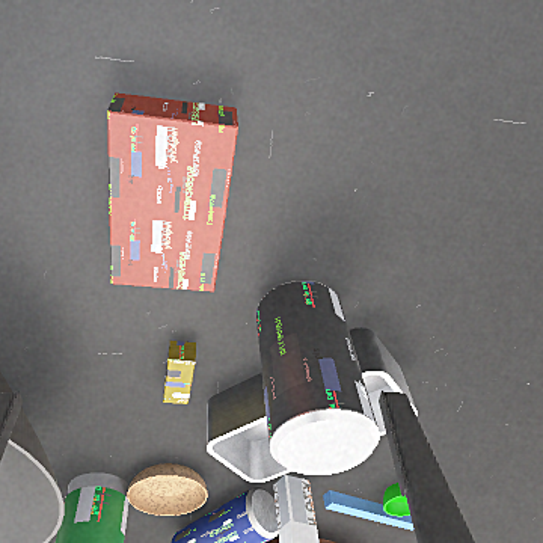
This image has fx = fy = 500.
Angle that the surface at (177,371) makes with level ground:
0 degrees
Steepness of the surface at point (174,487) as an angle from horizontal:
1 degree
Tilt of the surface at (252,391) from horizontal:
90 degrees
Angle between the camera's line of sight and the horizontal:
51 degrees
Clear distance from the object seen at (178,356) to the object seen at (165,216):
7.9 centimeters
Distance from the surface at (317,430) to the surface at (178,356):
14.5 centimeters
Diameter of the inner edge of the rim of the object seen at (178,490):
8.0 centimeters
